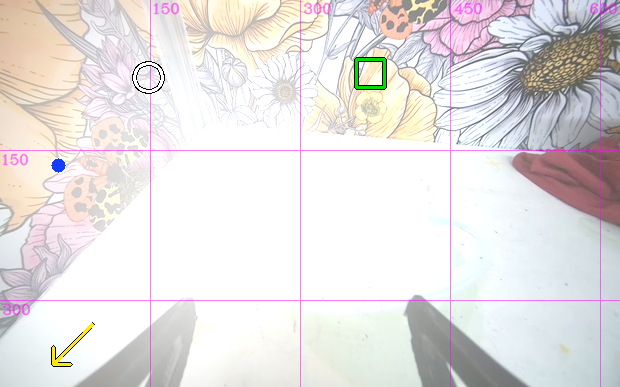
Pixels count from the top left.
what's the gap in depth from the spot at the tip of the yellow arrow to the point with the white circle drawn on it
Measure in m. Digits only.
0.193
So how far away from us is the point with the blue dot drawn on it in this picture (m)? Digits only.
0.245
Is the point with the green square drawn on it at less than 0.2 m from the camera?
no
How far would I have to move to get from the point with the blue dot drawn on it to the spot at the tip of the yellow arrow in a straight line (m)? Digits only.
0.191
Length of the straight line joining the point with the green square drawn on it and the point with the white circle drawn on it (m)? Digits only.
0.374
